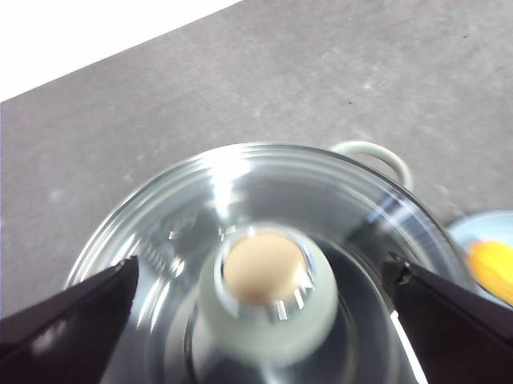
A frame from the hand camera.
How far are the gripper fingertips from the knob at pixel (266, 289)?
[a] 3.3 cm
[b] 2.0 cm
[c] 0.7 cm
[d] 1.2 cm
=> a
